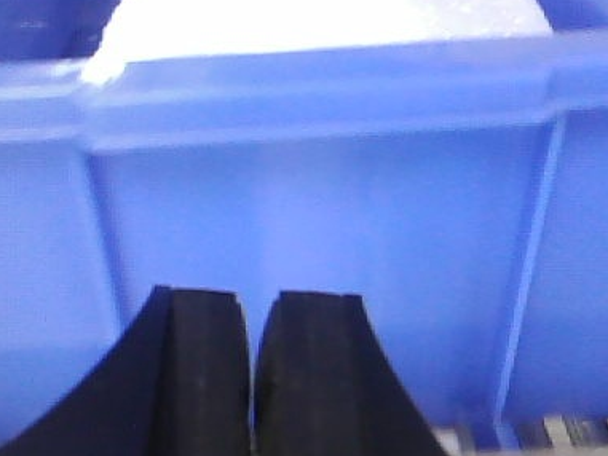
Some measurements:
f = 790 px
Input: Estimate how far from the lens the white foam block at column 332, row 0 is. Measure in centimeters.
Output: 46.0cm
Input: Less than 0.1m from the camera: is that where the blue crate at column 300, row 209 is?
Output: no
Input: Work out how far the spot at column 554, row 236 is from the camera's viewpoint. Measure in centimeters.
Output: 26.3cm
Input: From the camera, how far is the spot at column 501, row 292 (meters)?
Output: 0.279m
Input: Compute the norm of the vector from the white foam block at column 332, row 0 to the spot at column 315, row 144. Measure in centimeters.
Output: 25.7cm
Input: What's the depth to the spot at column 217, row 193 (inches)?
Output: 9.3in
